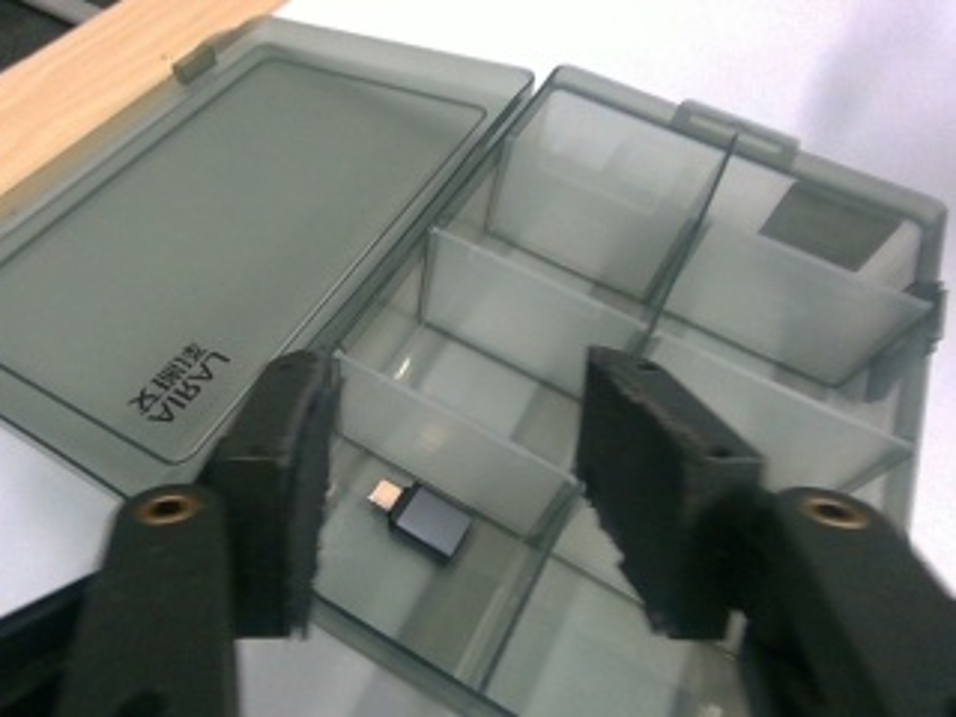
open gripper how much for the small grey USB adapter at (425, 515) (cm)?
1.4 cm
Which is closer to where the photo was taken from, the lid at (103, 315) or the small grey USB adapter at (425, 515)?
the small grey USB adapter
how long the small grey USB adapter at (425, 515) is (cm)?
2.6 cm
